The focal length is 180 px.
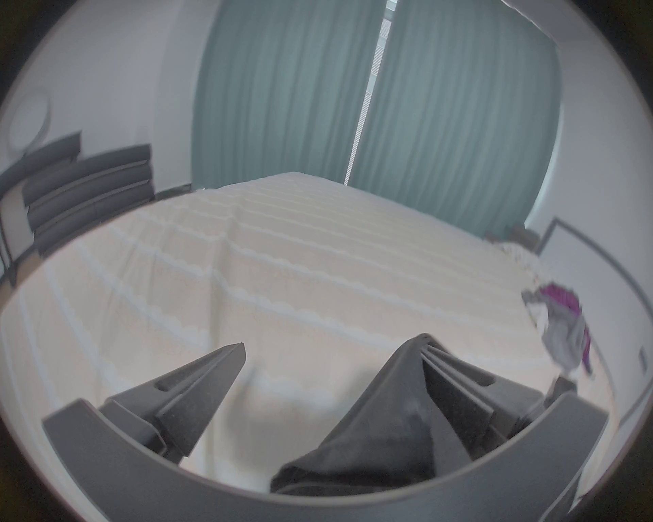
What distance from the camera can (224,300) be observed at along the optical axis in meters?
0.17

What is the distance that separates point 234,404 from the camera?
98 millimetres

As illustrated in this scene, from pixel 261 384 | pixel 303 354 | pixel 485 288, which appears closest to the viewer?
pixel 261 384

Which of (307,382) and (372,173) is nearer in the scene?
(307,382)

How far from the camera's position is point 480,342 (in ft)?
0.66

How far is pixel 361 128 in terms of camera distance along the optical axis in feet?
3.47

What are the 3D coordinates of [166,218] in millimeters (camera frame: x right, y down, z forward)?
(-319, -86, 273)

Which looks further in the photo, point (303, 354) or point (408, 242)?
point (408, 242)

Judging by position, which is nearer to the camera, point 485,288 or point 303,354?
point 303,354

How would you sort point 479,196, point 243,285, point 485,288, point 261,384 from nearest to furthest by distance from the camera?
1. point 261,384
2. point 243,285
3. point 485,288
4. point 479,196

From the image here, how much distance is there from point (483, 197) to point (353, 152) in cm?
110.7

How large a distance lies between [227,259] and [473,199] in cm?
165.0

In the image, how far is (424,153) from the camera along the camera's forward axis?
1.04 meters

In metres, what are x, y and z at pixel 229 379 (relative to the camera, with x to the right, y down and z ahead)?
(-0.049, 0.060, 0.072)

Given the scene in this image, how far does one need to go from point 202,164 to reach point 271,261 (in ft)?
6.43

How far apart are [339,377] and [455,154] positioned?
1536 millimetres

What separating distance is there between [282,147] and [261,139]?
210 millimetres

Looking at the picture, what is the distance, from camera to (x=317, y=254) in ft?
0.96

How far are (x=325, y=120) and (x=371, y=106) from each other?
0.34 metres

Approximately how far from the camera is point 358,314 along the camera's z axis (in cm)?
20.6

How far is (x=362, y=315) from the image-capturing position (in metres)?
0.21

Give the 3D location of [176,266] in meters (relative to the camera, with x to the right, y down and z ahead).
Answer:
(-0.194, 0.007, 0.188)

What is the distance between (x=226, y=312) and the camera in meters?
0.16
